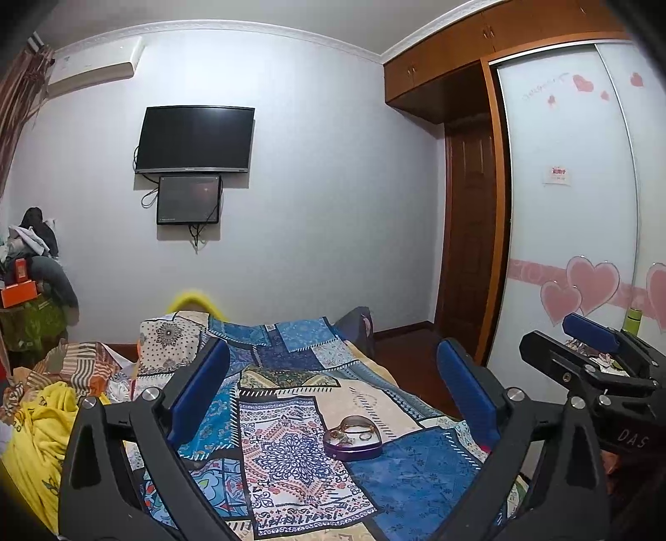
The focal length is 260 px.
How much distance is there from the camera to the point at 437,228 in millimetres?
2214

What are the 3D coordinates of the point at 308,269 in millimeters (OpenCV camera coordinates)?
(-169, 3, 1728)

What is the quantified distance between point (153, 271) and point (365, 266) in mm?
1487

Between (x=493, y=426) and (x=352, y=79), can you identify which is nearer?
(x=493, y=426)

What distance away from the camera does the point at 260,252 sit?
1.57 metres

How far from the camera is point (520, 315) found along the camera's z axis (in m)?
1.00

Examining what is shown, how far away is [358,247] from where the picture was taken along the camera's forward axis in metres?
1.87

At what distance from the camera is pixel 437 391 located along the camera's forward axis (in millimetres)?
1400

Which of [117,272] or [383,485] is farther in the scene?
[117,272]

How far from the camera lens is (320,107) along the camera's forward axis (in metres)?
1.57

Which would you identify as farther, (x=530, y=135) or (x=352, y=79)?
(x=352, y=79)

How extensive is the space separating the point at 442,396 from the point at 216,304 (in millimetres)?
1530

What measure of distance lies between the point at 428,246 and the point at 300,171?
1308 millimetres

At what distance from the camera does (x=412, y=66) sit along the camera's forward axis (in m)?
1.42

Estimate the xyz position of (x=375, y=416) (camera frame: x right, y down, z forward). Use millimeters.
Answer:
(84, 301, 453)

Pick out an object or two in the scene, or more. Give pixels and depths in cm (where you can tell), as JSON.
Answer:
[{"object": "dark television", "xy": [194, 140], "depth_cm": 119.9}, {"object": "smaller screen", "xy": [189, 200], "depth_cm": 125.8}, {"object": "patchwork bedspread", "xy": [291, 466], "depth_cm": 30.5}, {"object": "purple heart-shaped jewelry box", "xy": [352, 440], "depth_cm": 36.6}, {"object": "wardrobe door", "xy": [565, 217]}, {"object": "yellow blanket", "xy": [37, 433]}]

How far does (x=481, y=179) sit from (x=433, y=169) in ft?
1.63

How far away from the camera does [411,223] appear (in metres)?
2.06
